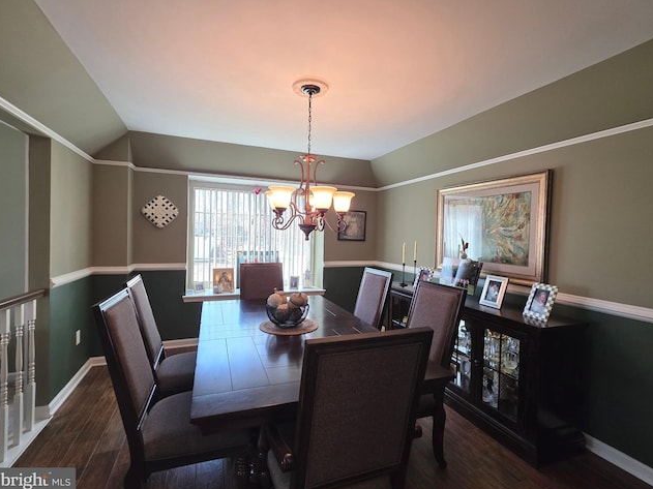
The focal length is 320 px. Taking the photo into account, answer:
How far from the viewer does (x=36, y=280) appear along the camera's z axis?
7.50ft

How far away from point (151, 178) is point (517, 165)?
367cm

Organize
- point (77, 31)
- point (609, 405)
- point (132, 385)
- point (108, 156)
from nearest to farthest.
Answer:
point (132, 385), point (77, 31), point (609, 405), point (108, 156)

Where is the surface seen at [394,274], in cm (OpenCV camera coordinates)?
(90, 40, 419)

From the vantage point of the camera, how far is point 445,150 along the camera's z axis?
3.16 m

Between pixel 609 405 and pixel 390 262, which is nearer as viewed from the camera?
pixel 609 405

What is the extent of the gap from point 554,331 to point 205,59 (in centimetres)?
274

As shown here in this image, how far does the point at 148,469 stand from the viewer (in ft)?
4.48

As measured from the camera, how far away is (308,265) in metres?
4.69

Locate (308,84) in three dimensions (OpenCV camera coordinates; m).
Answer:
(-0.12, -1.09, 2.17)

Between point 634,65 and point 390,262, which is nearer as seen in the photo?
point 634,65

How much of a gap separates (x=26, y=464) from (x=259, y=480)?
62.9 inches

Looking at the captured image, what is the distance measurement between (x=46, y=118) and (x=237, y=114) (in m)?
1.31

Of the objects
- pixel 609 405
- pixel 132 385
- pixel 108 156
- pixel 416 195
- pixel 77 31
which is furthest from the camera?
pixel 416 195

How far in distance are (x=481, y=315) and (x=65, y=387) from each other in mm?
3409

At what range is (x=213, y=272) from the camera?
4043 mm

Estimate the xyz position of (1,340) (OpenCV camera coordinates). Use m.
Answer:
(-1.92, 0.57, 1.88)

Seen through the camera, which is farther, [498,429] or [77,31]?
[498,429]

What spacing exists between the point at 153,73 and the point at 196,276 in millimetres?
2596

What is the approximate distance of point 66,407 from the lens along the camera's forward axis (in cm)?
249

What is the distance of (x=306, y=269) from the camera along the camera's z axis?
15.2 feet

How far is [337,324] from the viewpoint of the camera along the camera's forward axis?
2240 millimetres

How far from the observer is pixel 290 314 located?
2062 mm
